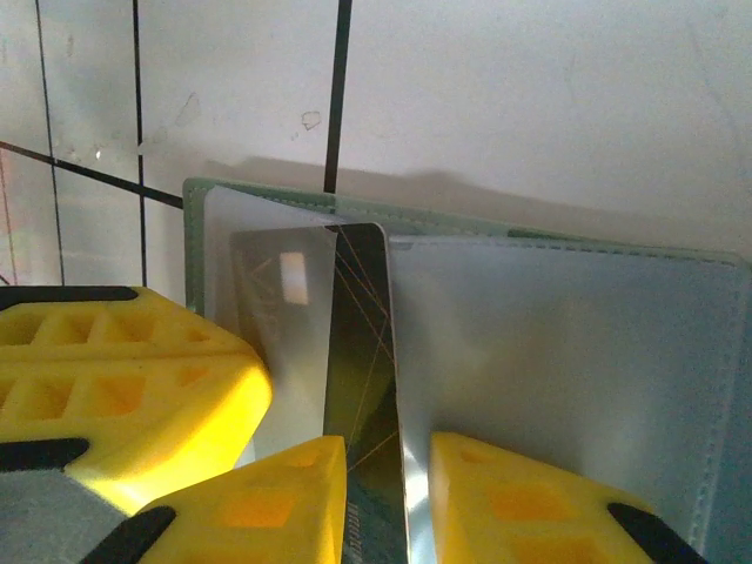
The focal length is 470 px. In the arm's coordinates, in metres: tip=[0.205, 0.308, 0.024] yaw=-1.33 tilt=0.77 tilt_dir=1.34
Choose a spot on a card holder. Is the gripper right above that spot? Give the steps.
Card holder: at (564, 341)
Spot straight below the gripper: (388, 456)
Error right in the image ≈ 0.032 m
Error up in the image ≈ 0.028 m
Image right, in the arm's axes = (cos(yaw), sin(yaw)) = (cos(-1.33), sin(-1.33)) = (0.238, -0.971)
Image up, in the arm's axes = (-sin(yaw), cos(yaw)) = (0.971, 0.238)
Move = error right × image right + error up × image up = 0.032 × (0.238, -0.971) + 0.028 × (0.971, 0.238) = (0.035, -0.024) m
New position = tip + move = (0.205, 0.308) + (0.035, -0.024) = (0.240, 0.284) m
Distance to move = √(0.035² + (-0.024)²) = 0.042 m
Lined up (within 0.02 m)? 0.042 ≥ 0.02, so no
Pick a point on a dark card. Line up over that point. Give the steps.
Dark card: at (357, 341)
Spot straight below the gripper: (388, 456)
Error right in the image ≈ -0.008 m
Error up in the image ≈ 0.023 m
Image right, in the arm's axes = (cos(yaw), sin(yaw)) = (cos(-1.33), sin(-1.33)) = (0.238, -0.971)
Image up, in the arm's axes = (-sin(yaw), cos(yaw)) = (0.971, 0.238)
Move = error right × image right + error up × image up = -0.008 × (0.238, -0.971) + 0.023 × (0.971, 0.238) = (0.020, 0.013) m
New position = tip + move = (0.205, 0.308) + (0.020, 0.013) = (0.225, 0.321) m
Distance to move = √(0.020² + 0.013²) = 0.024 m
Lined up to begin with (within 0.02 m)? 0.024 ≥ 0.02, so no
